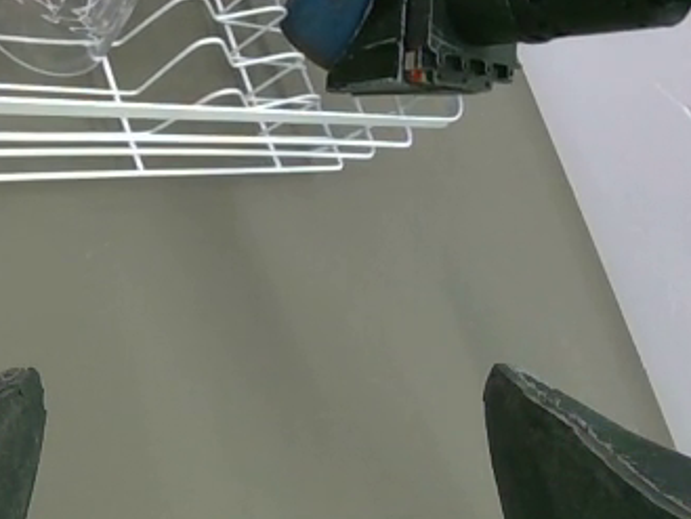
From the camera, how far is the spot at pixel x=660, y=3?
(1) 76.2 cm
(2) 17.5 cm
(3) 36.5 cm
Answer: 3
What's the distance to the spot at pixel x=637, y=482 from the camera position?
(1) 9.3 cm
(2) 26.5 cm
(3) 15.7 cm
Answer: 1
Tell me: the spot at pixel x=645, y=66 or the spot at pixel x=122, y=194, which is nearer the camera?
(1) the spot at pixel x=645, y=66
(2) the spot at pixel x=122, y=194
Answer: 2
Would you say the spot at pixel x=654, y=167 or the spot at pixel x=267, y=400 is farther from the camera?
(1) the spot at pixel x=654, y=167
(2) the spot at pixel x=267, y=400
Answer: 1
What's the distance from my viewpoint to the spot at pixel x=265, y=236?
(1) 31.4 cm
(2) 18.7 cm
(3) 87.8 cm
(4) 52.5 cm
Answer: 4
